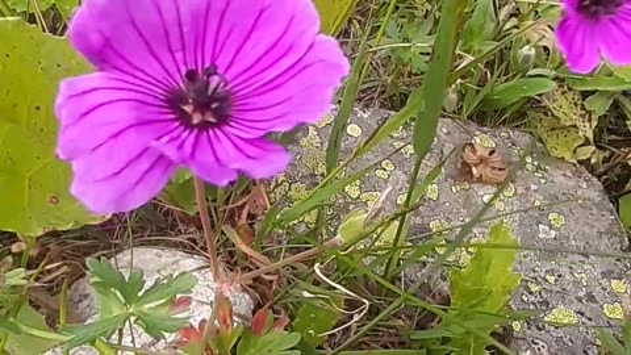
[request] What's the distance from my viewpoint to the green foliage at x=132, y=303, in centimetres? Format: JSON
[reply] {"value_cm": 20.7}
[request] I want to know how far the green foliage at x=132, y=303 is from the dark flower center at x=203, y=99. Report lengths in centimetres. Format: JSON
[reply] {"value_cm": 3.2}
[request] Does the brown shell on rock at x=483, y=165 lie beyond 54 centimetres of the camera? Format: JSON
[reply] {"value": false}
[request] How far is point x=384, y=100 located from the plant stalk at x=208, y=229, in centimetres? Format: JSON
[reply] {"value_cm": 9.4}
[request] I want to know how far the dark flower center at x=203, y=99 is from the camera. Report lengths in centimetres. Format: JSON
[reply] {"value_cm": 19.1}
